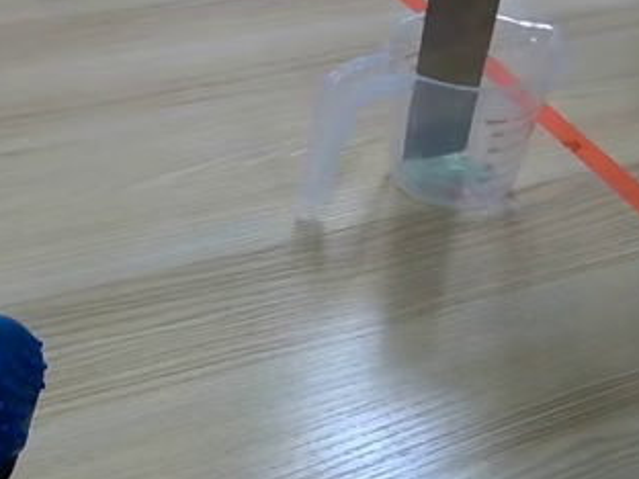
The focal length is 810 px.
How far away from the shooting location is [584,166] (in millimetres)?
512

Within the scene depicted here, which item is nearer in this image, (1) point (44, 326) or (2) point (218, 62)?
(1) point (44, 326)

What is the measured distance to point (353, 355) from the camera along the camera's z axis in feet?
1.25

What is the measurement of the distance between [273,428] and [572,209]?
0.23 metres

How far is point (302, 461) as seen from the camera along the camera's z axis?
1.095 ft

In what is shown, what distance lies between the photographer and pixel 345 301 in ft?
1.34

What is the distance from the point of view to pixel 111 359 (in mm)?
374

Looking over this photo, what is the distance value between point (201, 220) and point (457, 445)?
0.20 metres

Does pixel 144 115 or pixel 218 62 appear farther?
pixel 218 62

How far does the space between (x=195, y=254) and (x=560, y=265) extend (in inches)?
7.73

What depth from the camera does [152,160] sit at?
0.50 metres

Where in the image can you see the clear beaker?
[455,127]

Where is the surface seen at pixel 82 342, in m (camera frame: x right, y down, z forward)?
(-0.114, 0.050, 0.381)

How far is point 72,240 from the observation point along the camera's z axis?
439 millimetres

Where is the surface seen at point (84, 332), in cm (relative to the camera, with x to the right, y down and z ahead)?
(-11.4, 4.5, 38.6)

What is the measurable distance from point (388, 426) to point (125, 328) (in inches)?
5.38

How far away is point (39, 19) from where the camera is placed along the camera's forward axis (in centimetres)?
64.3
